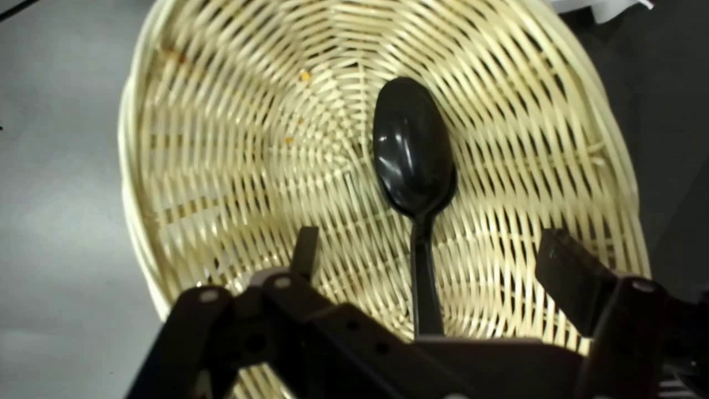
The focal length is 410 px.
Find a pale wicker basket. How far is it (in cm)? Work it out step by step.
Location: (525, 104)
Endpoints: (123, 176), (633, 176)
Span in the image = 633 - 123 = 510 px
Actual span ≈ 16.8 cm
Distance = focal length * actual span / span in the image = 410 * 16.8 / 510 = 13.5 cm
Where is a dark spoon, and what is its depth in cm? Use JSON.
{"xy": [414, 165], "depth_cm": 17.2}
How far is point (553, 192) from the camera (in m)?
0.151
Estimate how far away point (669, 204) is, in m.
0.188
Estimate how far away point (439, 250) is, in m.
0.197
